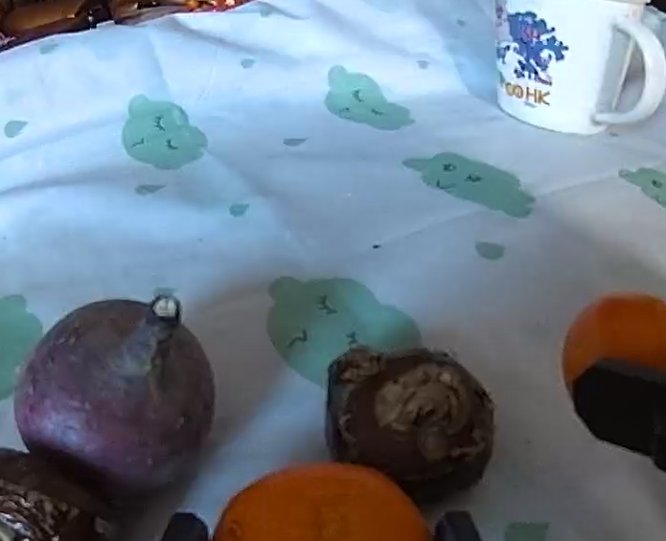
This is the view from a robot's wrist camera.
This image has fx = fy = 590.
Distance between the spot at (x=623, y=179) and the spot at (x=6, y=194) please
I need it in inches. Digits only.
12.6

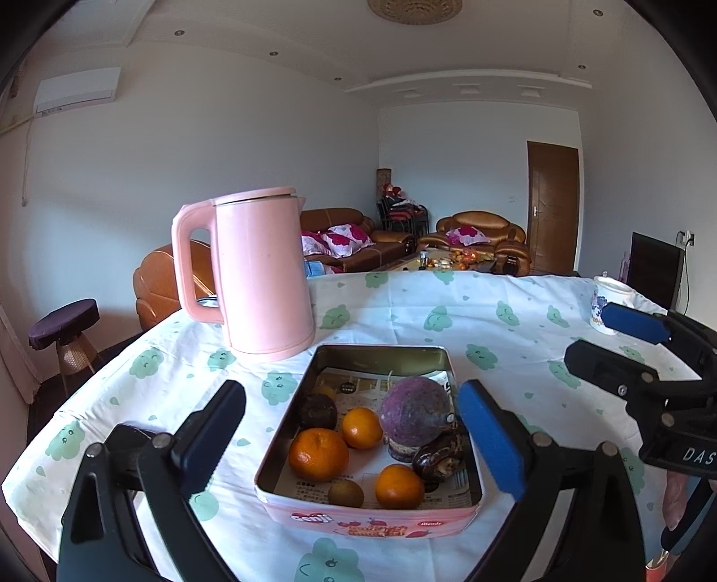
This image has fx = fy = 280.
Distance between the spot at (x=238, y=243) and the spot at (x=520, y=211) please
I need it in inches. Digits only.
174.4

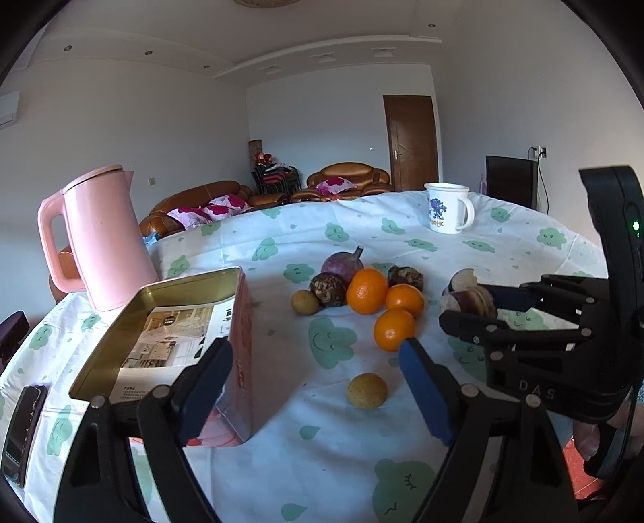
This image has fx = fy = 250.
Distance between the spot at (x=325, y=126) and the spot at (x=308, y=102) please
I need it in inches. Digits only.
22.7

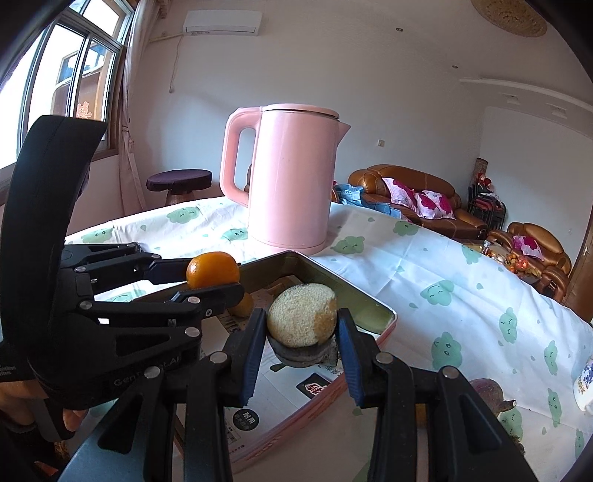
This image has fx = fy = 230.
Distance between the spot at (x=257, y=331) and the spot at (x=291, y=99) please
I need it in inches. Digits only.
100.3

